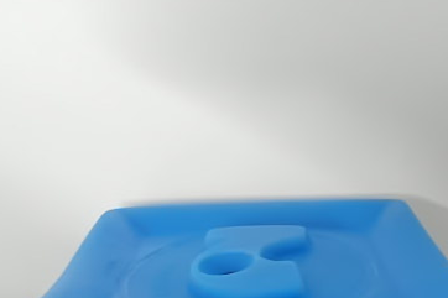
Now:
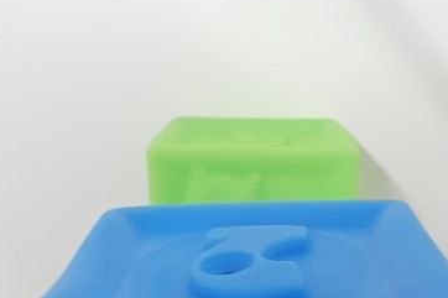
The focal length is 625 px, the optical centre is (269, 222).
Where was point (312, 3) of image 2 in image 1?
out of view
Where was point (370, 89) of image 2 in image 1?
out of view
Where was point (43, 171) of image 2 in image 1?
out of view
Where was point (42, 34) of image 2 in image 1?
out of view
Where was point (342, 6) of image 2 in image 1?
out of view
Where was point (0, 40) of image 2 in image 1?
out of view
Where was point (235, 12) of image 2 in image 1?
out of view
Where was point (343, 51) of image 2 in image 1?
out of view
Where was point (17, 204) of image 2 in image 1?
out of view
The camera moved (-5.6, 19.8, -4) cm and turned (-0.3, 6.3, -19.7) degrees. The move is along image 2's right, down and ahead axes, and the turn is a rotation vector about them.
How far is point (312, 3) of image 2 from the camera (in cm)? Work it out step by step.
Match in image 1: out of view, so can't triangulate
Depth ≈ 19.5 cm
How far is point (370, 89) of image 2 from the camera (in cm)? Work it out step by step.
Match in image 1: out of view, so can't triangulate
Depth ≈ 20.3 cm
